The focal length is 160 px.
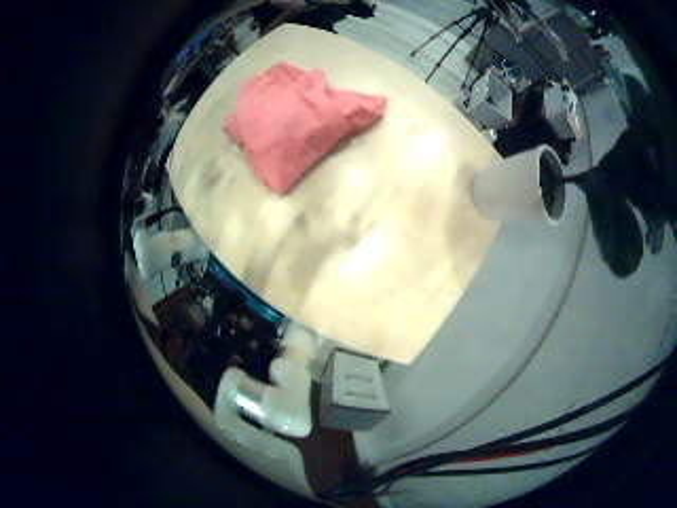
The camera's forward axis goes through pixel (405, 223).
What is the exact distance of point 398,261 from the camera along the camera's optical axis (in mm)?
394

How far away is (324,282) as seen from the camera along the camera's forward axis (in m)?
0.343

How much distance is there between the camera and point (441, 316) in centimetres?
43.9

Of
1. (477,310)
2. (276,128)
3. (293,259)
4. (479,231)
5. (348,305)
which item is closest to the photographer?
(276,128)

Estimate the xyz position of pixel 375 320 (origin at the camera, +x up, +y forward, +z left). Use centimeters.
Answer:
(-26.2, 38.3, 8.2)

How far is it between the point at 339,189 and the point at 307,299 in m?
0.283

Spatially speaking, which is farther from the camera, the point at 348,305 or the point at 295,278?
the point at 348,305

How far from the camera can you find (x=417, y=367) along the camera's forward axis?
0.825 m

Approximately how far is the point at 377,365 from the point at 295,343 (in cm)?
121.5

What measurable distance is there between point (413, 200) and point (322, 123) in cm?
26.5

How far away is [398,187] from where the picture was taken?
1.263 ft

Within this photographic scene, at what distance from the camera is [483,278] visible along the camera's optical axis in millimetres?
895

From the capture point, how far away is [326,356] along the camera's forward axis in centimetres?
104.4

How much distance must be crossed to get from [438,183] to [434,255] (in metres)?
0.195

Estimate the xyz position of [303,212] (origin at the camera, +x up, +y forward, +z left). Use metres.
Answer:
(0.025, 0.323, 0.234)

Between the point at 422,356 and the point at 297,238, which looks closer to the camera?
the point at 297,238

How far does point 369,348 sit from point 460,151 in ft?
2.096

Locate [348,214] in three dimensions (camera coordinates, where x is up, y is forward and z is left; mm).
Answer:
(20, 353, 134)

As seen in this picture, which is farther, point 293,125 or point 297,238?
point 297,238

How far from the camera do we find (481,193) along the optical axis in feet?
1.337

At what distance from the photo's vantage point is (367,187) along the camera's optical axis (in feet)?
1.190

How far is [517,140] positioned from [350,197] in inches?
54.71

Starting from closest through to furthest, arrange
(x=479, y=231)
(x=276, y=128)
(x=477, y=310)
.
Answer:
(x=276, y=128)
(x=479, y=231)
(x=477, y=310)
